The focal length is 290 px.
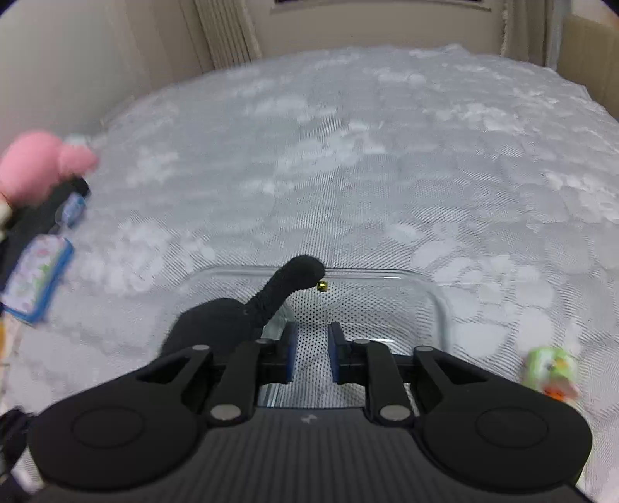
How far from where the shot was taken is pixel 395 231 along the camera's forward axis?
0.26 metres

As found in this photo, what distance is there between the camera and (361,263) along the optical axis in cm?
24.8

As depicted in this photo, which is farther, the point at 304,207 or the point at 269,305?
the point at 304,207

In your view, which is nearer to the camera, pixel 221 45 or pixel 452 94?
pixel 452 94

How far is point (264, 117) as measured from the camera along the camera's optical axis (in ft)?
1.65

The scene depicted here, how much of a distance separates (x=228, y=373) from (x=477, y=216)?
279 mm

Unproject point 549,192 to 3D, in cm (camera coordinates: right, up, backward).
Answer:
(30.2, 8.7, -26.0)

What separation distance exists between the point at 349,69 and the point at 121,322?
773 millimetres

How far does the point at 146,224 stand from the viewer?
35.0 cm

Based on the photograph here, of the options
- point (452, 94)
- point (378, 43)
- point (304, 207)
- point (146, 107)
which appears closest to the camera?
point (304, 207)

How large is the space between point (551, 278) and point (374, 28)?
6.160ft

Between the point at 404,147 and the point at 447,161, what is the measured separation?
0.207 ft

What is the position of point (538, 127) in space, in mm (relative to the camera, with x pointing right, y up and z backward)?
(418, 246, -358)

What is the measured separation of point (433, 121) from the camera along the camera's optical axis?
1.298ft

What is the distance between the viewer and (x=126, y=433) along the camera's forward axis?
1.69 inches

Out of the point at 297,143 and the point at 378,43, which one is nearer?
the point at 297,143

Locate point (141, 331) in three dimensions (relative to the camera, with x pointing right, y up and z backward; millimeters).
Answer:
(-164, -68, -240)

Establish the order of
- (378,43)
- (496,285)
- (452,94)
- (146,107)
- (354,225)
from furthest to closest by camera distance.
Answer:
(378,43) → (146,107) → (452,94) → (354,225) → (496,285)

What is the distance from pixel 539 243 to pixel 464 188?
0.11 metres

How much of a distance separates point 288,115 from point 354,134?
0.512 feet

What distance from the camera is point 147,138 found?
60.3 cm

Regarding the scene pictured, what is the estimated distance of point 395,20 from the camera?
126.5 cm

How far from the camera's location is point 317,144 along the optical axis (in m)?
0.39
